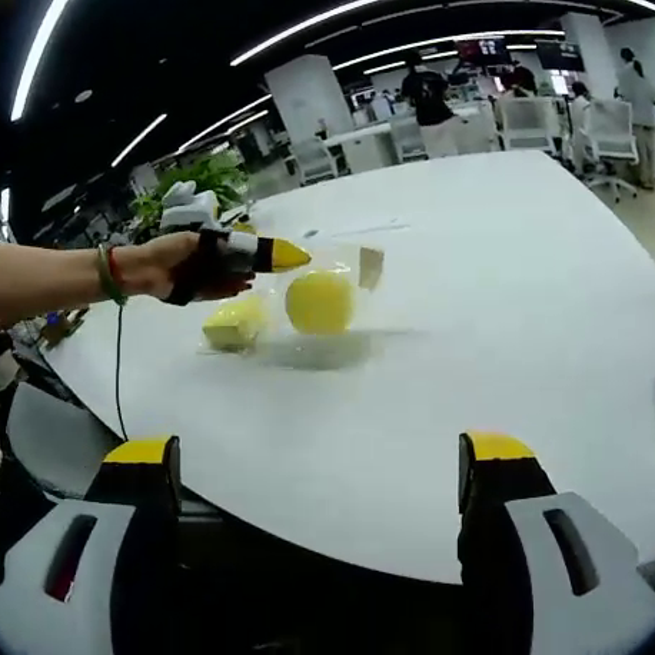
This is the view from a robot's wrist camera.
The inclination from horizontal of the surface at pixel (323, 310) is 75°.
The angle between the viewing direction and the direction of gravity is 54°.
